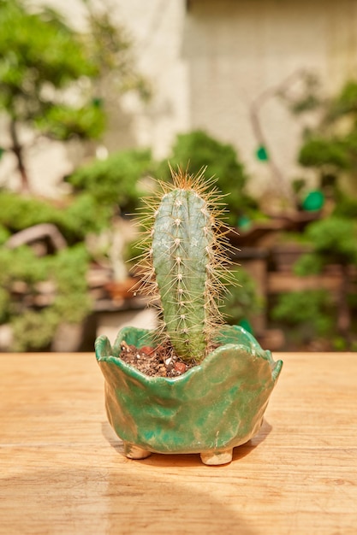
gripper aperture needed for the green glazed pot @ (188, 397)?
3.6in
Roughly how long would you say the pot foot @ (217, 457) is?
0.7in
